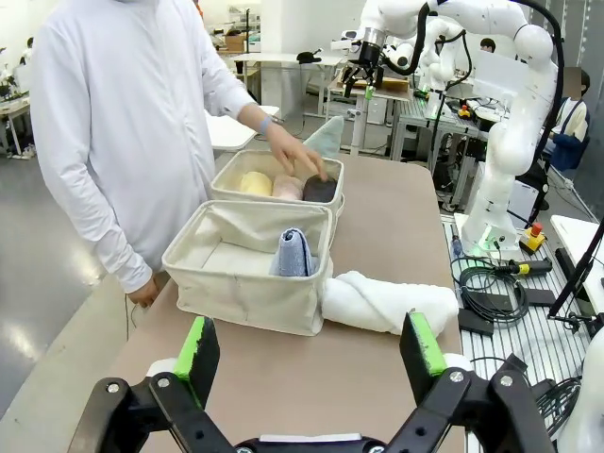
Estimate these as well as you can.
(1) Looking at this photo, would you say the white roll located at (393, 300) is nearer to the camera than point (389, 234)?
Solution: yes
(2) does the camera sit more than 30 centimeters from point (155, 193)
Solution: yes
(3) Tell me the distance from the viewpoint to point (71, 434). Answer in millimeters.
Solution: around 1053 millimeters
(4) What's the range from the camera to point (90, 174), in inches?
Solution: around 24.5 inches
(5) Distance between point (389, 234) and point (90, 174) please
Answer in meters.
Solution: around 0.710 meters
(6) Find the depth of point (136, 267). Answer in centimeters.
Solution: around 70.6 centimeters
